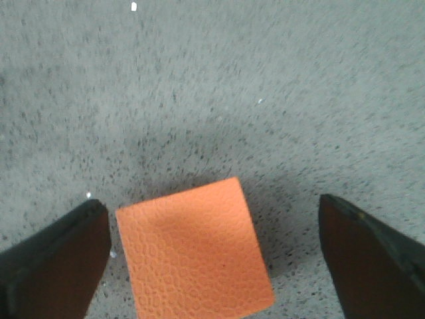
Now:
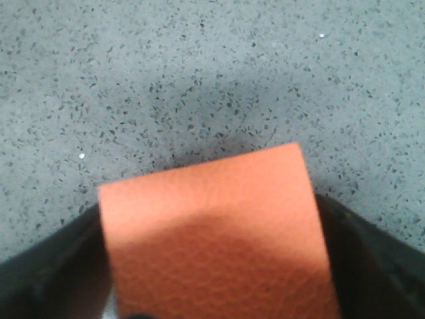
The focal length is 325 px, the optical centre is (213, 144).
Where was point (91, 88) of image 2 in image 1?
[95, 144]
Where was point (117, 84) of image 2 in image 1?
[114, 141]
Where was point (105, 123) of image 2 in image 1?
[106, 170]
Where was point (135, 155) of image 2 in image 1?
[128, 192]
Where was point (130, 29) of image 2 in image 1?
[122, 101]
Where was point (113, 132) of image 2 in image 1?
[111, 176]
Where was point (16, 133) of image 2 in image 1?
[38, 180]
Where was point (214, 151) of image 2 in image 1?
[186, 186]
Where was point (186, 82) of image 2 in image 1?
[164, 137]
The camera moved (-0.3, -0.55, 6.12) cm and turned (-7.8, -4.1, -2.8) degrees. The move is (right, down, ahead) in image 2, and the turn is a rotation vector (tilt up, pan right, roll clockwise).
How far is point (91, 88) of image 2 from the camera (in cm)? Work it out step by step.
In image 1: (95, 144)
Lens distortion: small
With the camera's turn undone = (95, 144) rotated by (7.8, 4.1, 2.8) degrees = (121, 95)
Parallax in x = 121 − 91 = 30 px
Pixels from centre = 121 − 213 = -92 px
Depth = (focal length × move right − pixels from centre × move ahead) / parallax = (325 × (-0.3) − (-92) × 6.12) / 30 = (-97.5 − (-563.04)) / 30 = 465.54 / 30 = 15.5 cm
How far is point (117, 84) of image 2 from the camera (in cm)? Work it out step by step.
In image 1: (114, 141)
Lens distortion: small
With the camera's turn undone = (114, 141) rotated by (7.8, 4.1, 2.8) degrees = (139, 93)
Parallax in x = 139 − 117 = 22 px
Pixels from centre = 139 − 213 = -74 px
Depth = (focal length × move right − pixels from centre × move ahead) / parallax = (325 × (-0.3) − (-74) × 6.12) / 22 = (-97.5 − (-452.88)) / 22 = 355.38 / 22 = 16.2 cm
